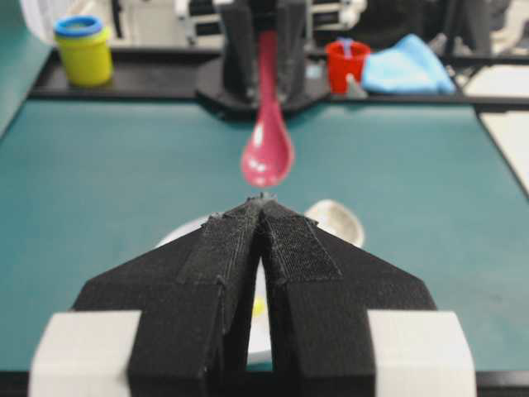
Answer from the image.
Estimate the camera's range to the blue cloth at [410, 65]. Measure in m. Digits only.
0.847
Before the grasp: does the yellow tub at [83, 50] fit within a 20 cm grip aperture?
Yes
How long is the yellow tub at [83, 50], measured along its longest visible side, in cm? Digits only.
10.8
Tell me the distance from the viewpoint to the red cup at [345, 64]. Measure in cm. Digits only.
79.7
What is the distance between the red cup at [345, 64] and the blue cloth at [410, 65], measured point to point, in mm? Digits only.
125
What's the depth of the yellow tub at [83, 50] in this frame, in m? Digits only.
0.772
